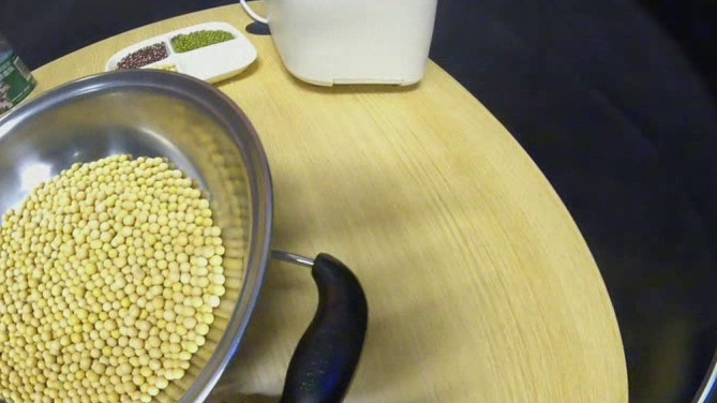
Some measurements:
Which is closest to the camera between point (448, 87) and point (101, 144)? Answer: point (101, 144)
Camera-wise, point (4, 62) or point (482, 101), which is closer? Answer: point (4, 62)
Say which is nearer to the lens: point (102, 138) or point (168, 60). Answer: point (102, 138)
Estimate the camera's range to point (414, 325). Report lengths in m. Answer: 0.170
